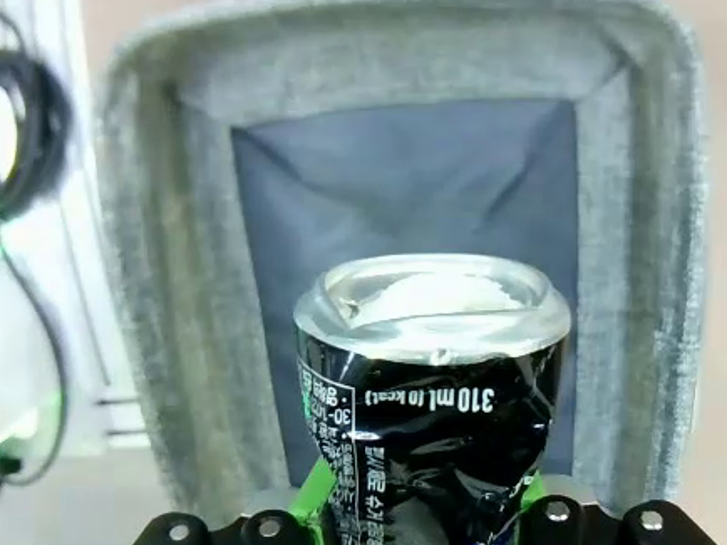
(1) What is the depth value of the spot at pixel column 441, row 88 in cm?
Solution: 26.6 centimetres
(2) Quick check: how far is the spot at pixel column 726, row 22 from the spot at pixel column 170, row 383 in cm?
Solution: 31.2 centimetres
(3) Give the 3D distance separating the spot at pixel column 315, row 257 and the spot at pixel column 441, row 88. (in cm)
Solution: 10.0 centimetres
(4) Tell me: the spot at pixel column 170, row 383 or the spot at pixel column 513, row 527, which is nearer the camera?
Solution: the spot at pixel column 513, row 527
